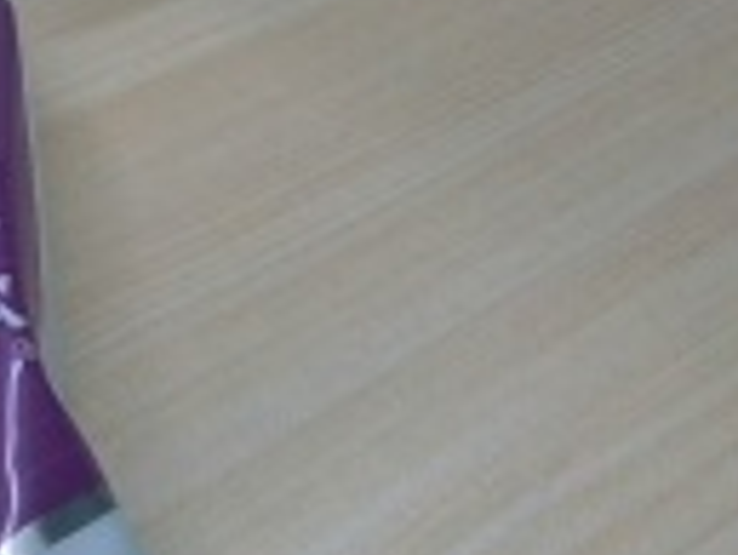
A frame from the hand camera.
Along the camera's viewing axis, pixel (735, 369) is 0.207 m out.
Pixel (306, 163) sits 0.229 m from the camera.
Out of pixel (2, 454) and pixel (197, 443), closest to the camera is pixel (2, 454).
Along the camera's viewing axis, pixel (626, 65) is 0.265 m out.
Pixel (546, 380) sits 0.199 m from the camera.
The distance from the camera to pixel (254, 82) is 0.243 m.
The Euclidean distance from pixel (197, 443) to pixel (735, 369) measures 0.088 m.
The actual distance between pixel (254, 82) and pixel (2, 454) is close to 0.120 m.
